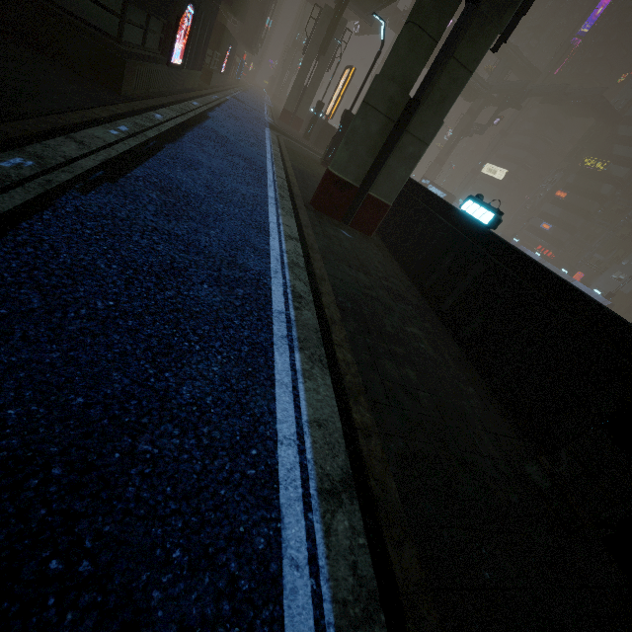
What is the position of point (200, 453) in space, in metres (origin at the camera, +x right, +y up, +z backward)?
(-0.79, -0.95, -2.17)

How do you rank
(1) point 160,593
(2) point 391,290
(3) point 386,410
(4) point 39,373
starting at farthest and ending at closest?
(2) point 391,290
(3) point 386,410
(4) point 39,373
(1) point 160,593

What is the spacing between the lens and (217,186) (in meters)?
6.64

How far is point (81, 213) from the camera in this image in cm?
360

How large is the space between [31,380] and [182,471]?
1.11 meters

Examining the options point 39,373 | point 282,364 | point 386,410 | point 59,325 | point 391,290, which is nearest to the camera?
point 39,373

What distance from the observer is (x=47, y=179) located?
3799 mm

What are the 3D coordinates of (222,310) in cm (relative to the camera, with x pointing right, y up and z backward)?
(-103, 6, -350)

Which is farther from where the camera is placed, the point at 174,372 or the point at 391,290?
the point at 391,290

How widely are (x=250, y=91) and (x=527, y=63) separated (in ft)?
193

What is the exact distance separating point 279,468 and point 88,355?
1.65 m

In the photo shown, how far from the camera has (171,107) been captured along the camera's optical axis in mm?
10609

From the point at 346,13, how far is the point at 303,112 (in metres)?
26.7

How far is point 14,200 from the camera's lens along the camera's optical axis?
321 cm

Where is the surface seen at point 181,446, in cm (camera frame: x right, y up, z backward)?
(-91, -89, -214)

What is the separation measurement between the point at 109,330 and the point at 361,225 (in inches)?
327

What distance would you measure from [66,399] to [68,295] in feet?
3.45

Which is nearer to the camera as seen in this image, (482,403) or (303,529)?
(303,529)

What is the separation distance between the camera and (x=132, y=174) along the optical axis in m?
5.06

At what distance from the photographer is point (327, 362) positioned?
3760 millimetres

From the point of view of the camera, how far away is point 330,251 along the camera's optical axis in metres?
6.97

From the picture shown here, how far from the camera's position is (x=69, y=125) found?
17.5 ft

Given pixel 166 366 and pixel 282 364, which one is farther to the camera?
pixel 282 364
